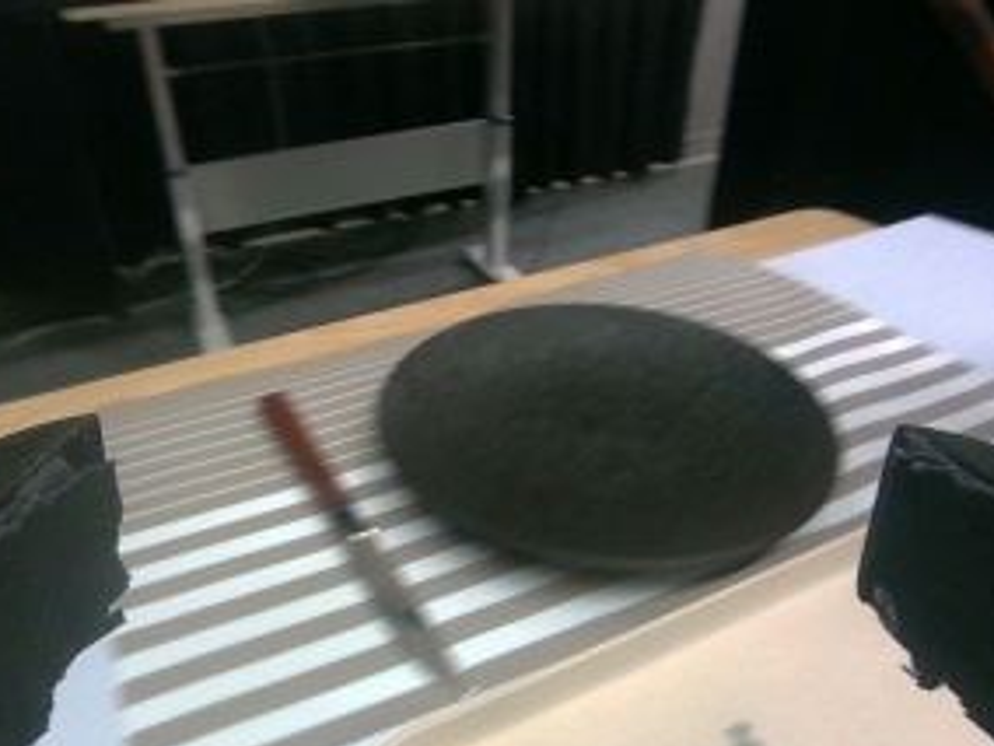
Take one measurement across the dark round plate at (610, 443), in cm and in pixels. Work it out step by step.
Real size: about 19.8 cm
Opposite edges: (383, 437), (831, 437)
Apparent size = 831 - 383 = 448 px
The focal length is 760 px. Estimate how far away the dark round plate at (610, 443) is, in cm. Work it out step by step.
Depth = focal length * real size / apparent size = 760 * 19.8 / 448 = 33.6 cm
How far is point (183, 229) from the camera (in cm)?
162.9
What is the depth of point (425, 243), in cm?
218.8
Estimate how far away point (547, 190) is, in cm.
248.3
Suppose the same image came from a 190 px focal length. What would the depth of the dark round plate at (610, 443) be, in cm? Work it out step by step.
Depth = focal length * real size / apparent size = 190 * 19.8 / 448 = 8.4 cm
